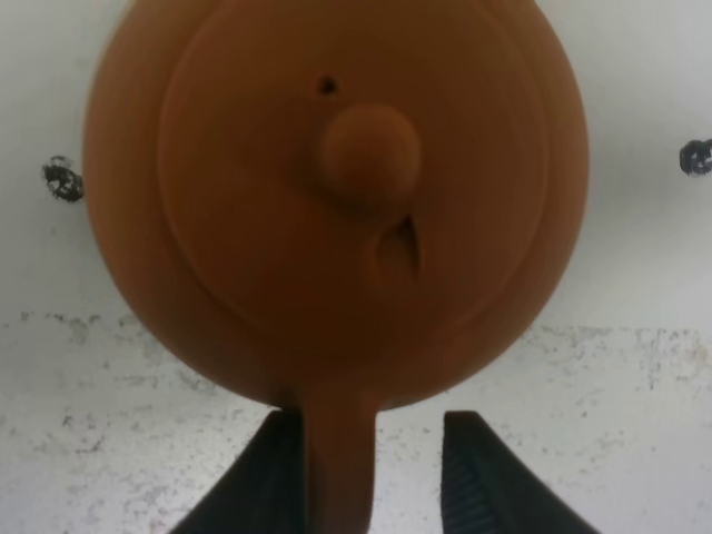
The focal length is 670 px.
* **spatial distance the surface at (166, 392) to the surface at (95, 55):** 3.1 inches
* **true distance the surface at (510, 432) to the surface at (665, 392):** 1.6 inches
* **point-to-point distance the surface at (549, 335)–the surface at (587, 29):** 3.0 inches
